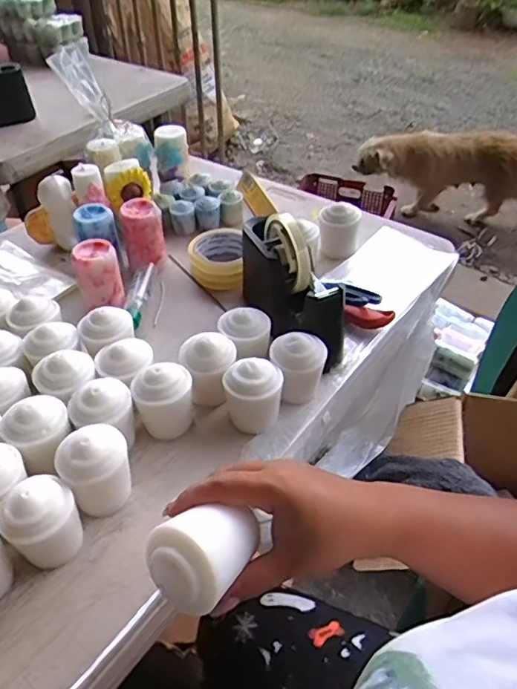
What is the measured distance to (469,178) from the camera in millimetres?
2219

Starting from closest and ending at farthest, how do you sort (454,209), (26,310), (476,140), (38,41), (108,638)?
(108,638), (26,310), (38,41), (476,140), (454,209)

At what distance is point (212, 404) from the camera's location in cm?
55.3

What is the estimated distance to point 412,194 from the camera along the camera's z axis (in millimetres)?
2390

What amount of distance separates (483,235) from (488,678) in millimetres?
2239

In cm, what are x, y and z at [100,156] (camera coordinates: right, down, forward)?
(-23.7, -28.3, 81.2)

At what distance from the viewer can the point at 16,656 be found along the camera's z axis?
1.299 ft

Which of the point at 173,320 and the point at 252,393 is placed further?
the point at 173,320

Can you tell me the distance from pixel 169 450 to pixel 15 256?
41.9 centimetres

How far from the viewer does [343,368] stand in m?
0.61

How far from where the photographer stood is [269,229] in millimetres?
615

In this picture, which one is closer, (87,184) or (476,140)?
(87,184)

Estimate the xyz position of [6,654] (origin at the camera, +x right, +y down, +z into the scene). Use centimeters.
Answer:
(-18.5, 22.8, 39.7)

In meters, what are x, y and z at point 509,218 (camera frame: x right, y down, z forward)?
(1.098, -0.550, 2.360)

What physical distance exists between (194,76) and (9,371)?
7.004 feet

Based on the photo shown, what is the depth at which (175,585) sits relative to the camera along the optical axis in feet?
1.02

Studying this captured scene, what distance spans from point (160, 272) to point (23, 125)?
0.69 metres

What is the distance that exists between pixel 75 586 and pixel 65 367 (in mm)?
198

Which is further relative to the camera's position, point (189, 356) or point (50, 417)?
point (189, 356)

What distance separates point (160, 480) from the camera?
506mm

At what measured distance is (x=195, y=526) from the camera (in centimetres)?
32.6

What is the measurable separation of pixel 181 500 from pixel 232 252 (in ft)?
1.59

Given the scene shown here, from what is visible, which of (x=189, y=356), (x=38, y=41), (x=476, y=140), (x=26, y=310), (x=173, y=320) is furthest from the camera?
(x=476, y=140)
